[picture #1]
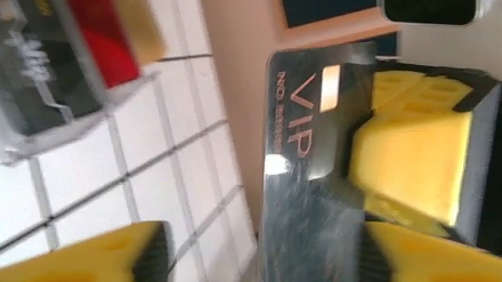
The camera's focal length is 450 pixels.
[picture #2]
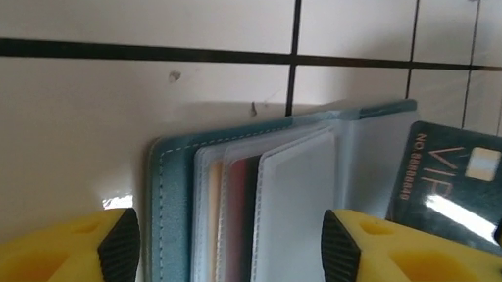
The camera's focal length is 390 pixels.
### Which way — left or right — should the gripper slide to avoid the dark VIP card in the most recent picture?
Left.

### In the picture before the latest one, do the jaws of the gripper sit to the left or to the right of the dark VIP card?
Right.

